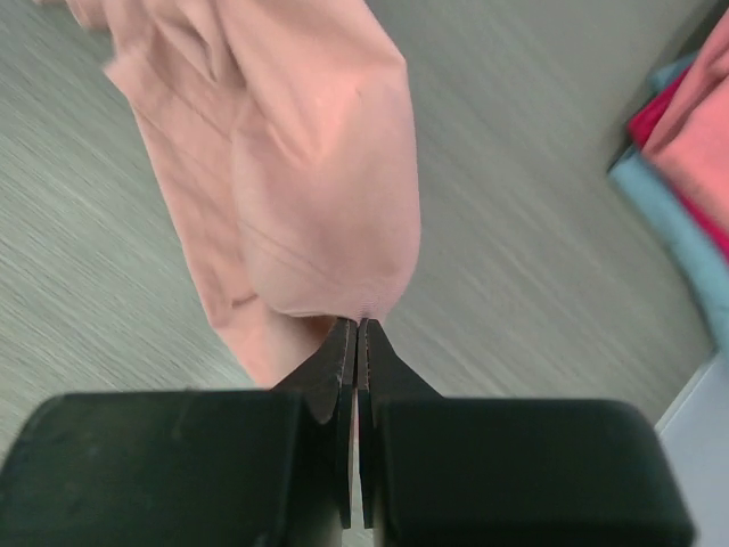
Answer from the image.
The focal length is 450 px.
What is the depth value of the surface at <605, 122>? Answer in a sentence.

The camera is 37 centimetres from the surface at <605, 122>.

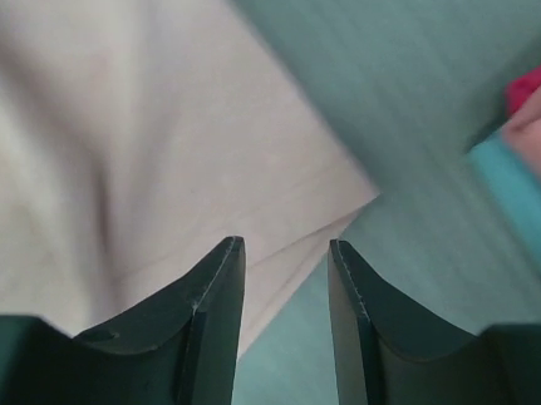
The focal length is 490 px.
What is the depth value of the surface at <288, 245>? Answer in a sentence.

The camera is 26 centimetres from the surface at <288, 245>.

